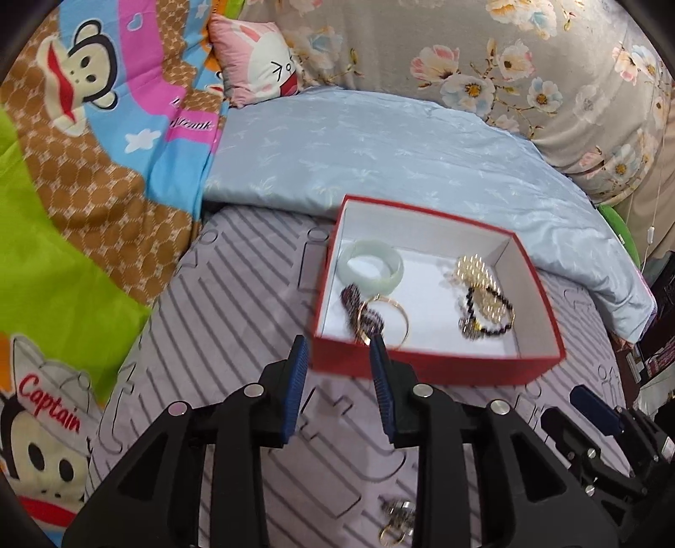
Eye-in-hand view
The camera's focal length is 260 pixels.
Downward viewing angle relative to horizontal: 48°
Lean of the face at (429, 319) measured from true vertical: 90°
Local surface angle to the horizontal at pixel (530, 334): 88°
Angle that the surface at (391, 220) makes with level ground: 87°
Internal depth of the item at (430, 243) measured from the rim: 6.4 centimetres
